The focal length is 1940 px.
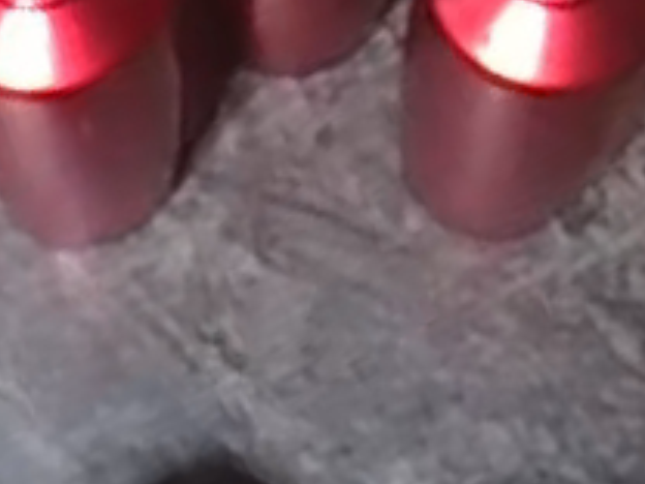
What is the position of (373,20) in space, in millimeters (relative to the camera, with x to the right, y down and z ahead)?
(20, -87, 769)

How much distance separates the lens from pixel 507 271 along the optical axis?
2.486 ft

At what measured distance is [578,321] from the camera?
0.758 meters

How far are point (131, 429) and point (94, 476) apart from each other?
0.89 inches

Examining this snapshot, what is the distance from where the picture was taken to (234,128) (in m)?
0.779

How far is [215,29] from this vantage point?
75.9cm

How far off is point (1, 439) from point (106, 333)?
0.190ft

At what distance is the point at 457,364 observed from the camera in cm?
74.7

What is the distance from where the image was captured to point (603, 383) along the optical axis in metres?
0.750

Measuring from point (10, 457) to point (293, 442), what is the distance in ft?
0.352

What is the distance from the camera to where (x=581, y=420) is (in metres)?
0.744

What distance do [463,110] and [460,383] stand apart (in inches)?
4.51

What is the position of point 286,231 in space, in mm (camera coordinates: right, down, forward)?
(-14, -4, 767)

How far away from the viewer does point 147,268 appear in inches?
29.89

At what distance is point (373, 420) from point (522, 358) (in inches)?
2.48

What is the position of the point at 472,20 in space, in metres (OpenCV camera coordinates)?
(0.047, -0.070, 0.615)

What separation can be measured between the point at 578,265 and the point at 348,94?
11.4cm

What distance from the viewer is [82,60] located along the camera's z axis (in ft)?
2.053
